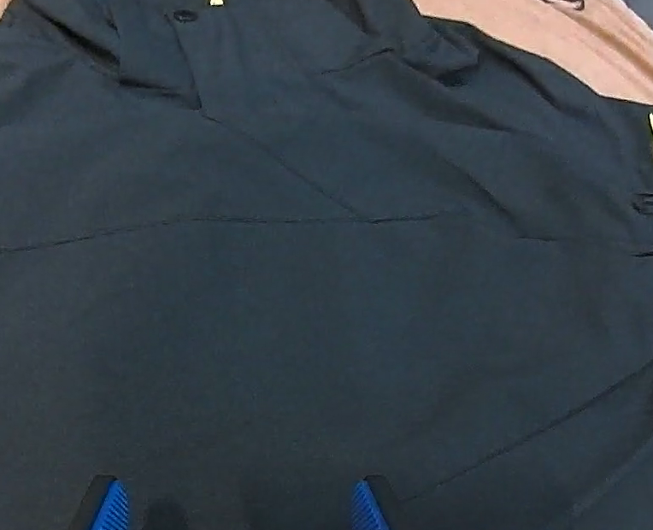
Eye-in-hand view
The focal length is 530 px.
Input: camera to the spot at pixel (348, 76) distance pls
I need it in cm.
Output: 25.5 centimeters.
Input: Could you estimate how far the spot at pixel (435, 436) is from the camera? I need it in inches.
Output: 6.2 inches.
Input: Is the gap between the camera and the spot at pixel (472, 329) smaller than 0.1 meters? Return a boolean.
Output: False
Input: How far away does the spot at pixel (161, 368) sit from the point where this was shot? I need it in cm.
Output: 14.6 centimeters.
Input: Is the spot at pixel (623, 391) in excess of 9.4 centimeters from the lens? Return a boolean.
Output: True
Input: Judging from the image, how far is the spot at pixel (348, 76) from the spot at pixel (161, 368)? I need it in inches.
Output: 7.0 inches.
